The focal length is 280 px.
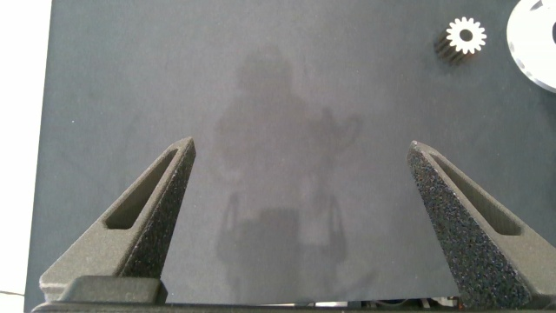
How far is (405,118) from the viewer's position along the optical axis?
1.024ft

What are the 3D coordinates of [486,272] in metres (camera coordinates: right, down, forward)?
(0.057, 0.032, 0.076)

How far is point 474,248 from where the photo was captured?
0.081 m

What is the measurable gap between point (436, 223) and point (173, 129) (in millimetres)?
270

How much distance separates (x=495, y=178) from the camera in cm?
30.4

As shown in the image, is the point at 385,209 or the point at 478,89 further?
the point at 478,89

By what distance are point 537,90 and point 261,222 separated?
345 millimetres

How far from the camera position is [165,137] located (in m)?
0.303

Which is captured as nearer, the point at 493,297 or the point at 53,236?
the point at 493,297

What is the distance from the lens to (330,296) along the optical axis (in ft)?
0.923

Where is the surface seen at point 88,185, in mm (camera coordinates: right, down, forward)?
(-198, 31, 292)

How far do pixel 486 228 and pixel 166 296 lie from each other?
0.087m

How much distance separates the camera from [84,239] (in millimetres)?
72

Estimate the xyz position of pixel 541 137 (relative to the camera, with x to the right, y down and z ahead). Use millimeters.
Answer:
(294, -21, 312)

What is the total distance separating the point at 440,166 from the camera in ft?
0.345

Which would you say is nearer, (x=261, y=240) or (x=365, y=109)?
(x=261, y=240)

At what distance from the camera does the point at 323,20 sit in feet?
1.078

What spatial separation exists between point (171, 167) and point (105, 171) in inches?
9.62

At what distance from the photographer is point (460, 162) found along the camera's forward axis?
30.6 cm

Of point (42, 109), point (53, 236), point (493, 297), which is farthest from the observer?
point (42, 109)

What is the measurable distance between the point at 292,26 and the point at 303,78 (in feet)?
0.215

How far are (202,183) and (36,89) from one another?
8.53 inches

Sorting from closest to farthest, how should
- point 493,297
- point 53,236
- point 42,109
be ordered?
point 493,297, point 53,236, point 42,109
